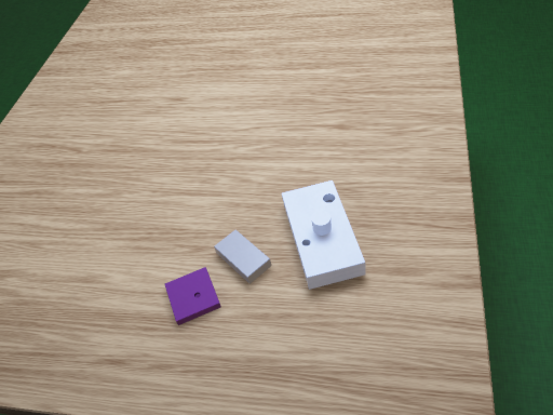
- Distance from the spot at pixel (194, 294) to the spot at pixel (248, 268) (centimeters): 7.7
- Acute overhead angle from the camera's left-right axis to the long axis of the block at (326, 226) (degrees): 78
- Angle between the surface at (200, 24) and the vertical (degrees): 90
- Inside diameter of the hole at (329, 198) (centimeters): 1.7
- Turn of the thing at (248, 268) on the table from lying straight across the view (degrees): 48
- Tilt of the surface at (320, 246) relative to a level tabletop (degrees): 0
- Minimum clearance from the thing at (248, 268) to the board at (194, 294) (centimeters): 2.6
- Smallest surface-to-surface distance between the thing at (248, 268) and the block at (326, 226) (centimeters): 3.8
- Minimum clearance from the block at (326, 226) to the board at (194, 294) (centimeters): 11.3
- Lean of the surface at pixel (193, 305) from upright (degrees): 90
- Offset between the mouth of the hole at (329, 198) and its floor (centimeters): 1.4
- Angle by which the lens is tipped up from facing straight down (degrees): 41
